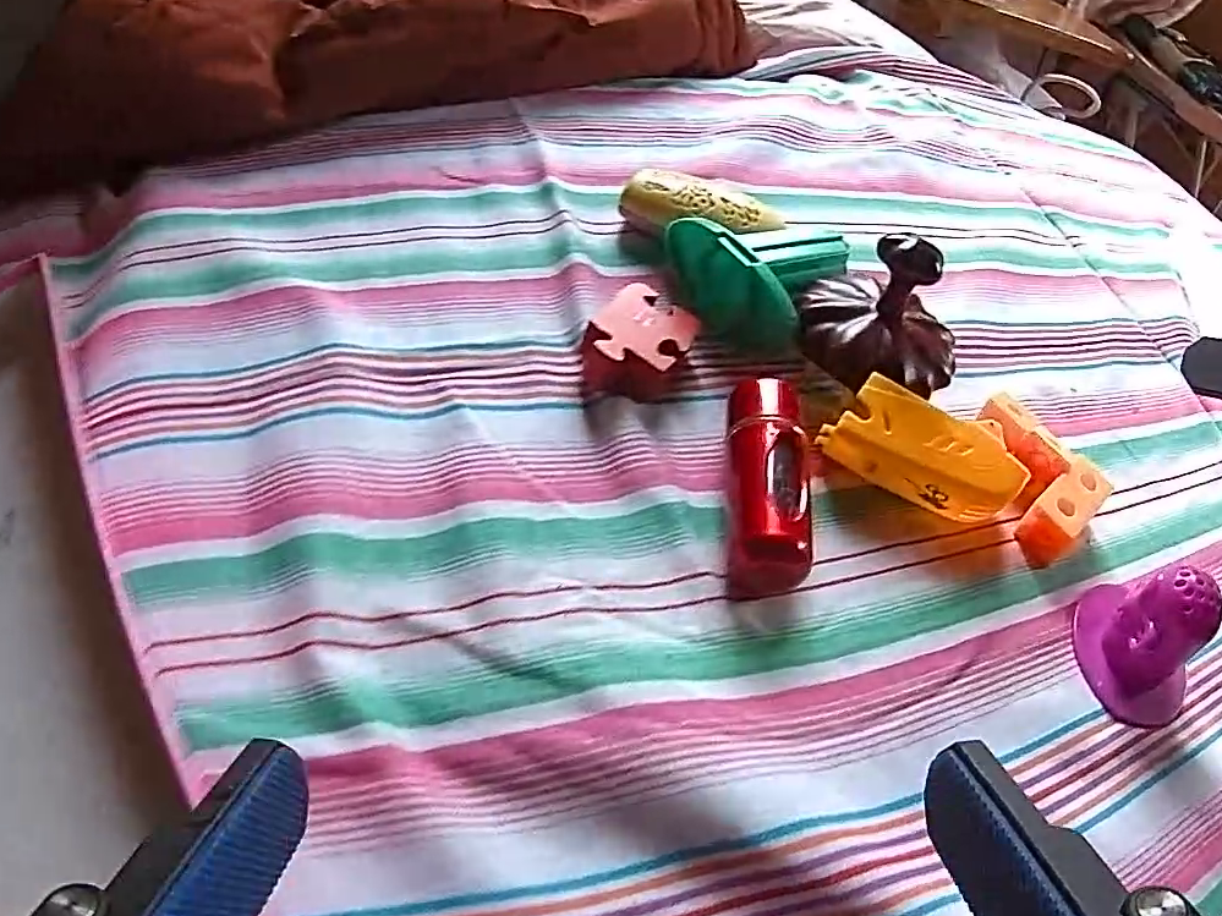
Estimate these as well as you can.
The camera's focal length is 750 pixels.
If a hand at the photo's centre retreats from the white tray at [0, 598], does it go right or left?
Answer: right
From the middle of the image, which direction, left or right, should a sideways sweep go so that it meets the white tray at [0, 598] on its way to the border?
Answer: left
